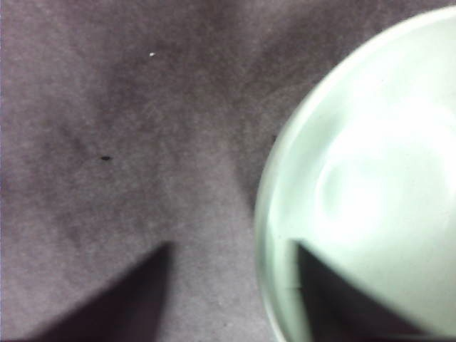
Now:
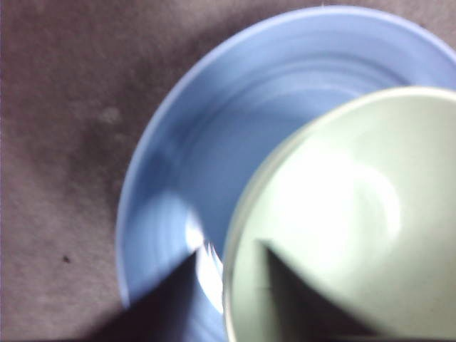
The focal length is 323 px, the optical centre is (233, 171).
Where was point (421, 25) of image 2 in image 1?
out of view
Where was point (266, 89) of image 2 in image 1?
out of view
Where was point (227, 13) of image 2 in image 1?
out of view
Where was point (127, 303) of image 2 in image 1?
on the gripper
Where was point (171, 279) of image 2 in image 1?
on the gripper
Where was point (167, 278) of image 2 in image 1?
on the gripper
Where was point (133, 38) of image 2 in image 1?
out of view
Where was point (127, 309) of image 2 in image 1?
on the gripper
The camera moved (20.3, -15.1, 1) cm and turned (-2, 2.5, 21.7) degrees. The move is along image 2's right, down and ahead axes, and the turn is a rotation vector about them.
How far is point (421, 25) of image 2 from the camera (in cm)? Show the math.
Match in image 1: out of view, so can't triangulate
Depth by eye ≈ 18.3 cm
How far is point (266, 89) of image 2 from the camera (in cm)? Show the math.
Match in image 1: out of view, so can't triangulate
Depth by eye ≈ 16.4 cm
